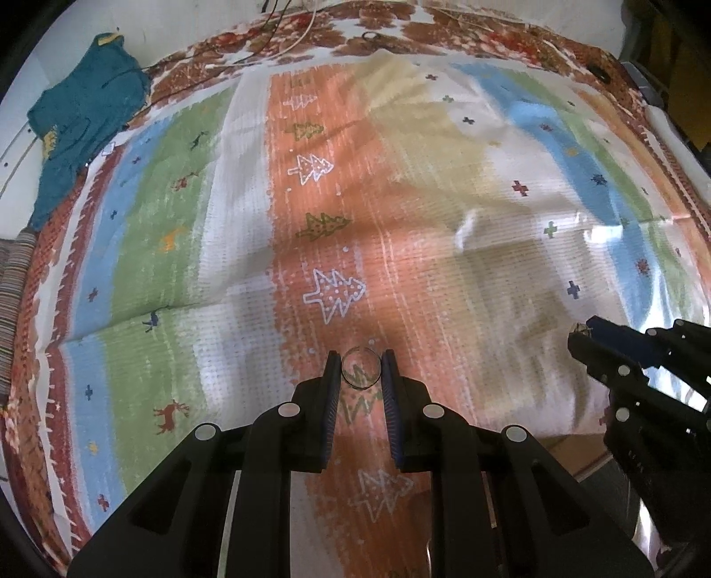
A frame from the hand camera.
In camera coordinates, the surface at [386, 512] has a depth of 0.13 m.
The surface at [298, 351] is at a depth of 0.17 m.
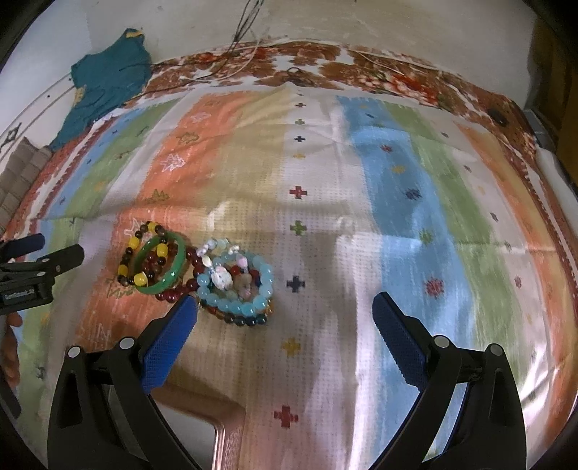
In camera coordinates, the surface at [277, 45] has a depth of 0.57 m.
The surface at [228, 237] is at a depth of 0.22 m.
